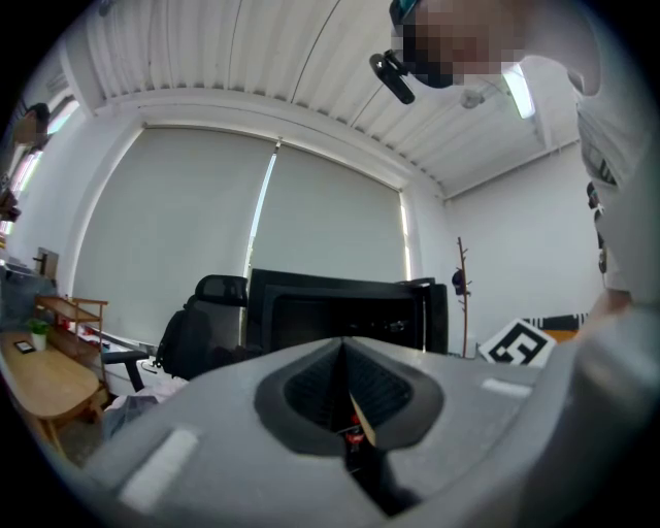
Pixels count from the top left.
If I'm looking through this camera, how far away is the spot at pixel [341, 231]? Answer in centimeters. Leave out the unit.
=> 145.8
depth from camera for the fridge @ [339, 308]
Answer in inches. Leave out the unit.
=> 21.9
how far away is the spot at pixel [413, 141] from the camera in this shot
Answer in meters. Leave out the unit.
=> 1.506
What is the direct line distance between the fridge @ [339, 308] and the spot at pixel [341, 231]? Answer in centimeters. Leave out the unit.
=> 101.5
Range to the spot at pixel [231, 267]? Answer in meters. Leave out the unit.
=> 1.026
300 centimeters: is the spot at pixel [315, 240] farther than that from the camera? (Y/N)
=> N
